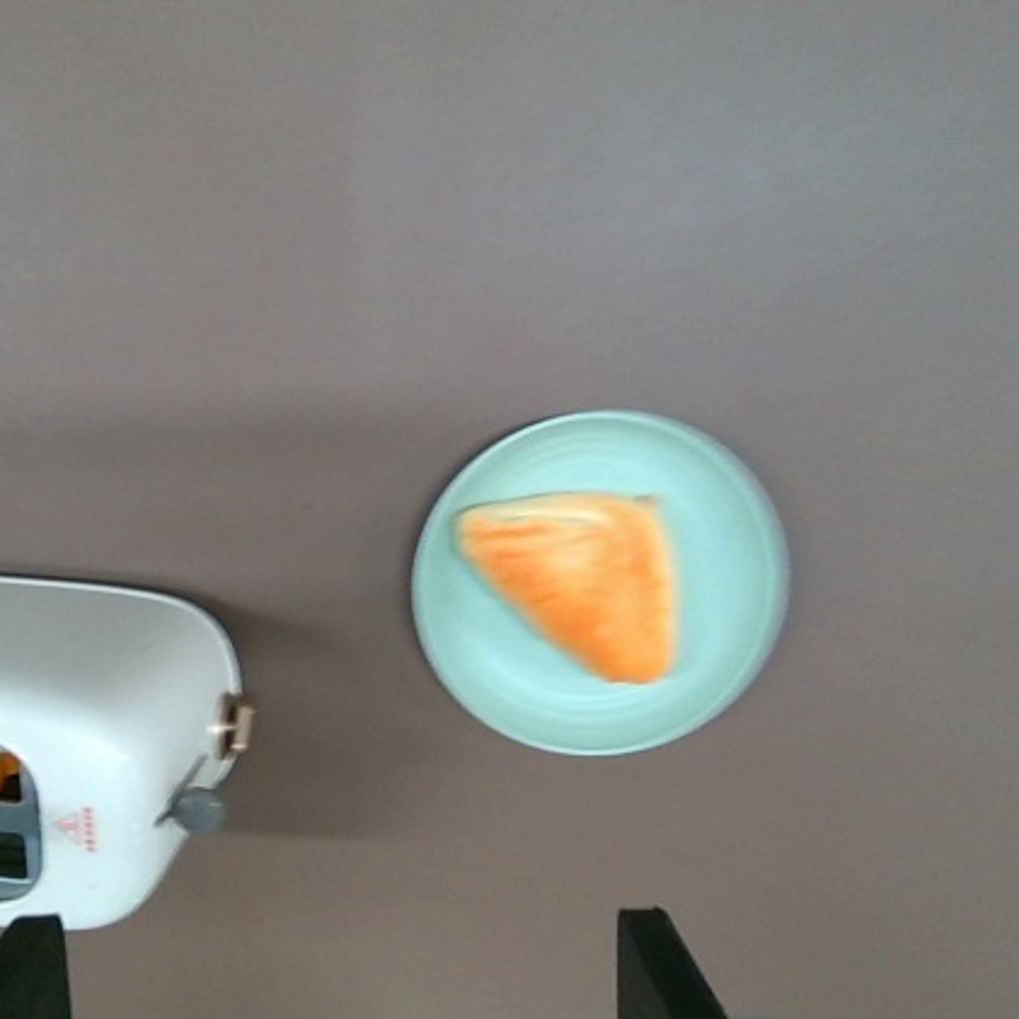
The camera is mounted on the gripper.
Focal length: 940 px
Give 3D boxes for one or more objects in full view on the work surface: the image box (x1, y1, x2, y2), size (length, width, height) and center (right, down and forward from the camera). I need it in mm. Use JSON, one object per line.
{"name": "light blue plate", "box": [411, 411, 789, 755], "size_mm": [204, 196, 17], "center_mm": [50, 46, 536]}

